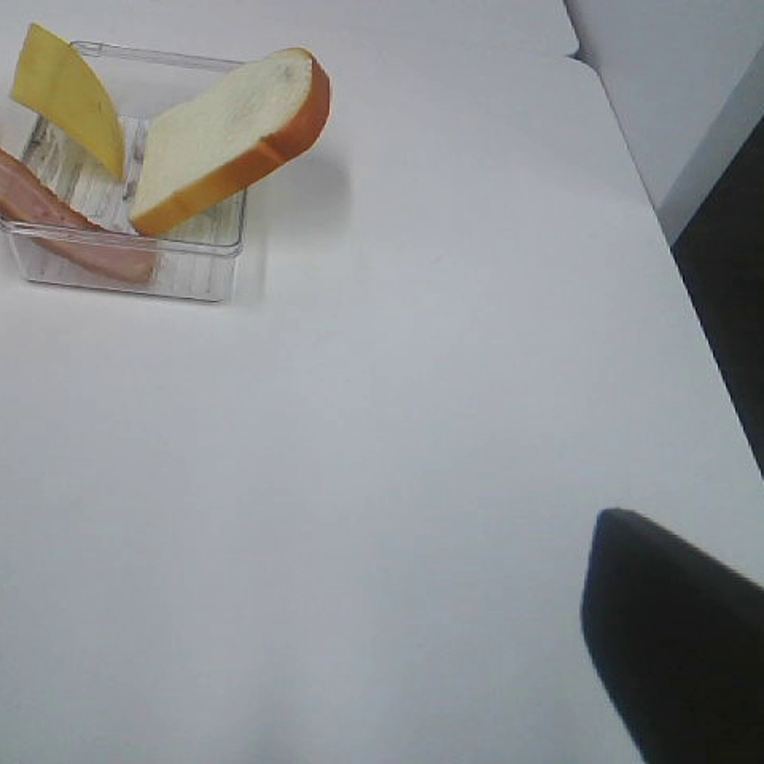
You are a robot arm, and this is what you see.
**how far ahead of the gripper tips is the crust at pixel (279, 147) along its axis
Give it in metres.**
0.339 m.

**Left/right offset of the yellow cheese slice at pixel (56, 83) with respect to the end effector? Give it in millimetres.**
Left: 124 mm.

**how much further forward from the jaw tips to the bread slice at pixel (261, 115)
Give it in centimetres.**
36.1 cm.

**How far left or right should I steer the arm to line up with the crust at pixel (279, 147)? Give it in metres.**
Right: 0.010 m.

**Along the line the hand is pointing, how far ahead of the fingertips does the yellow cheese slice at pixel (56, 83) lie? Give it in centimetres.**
42.0 cm.

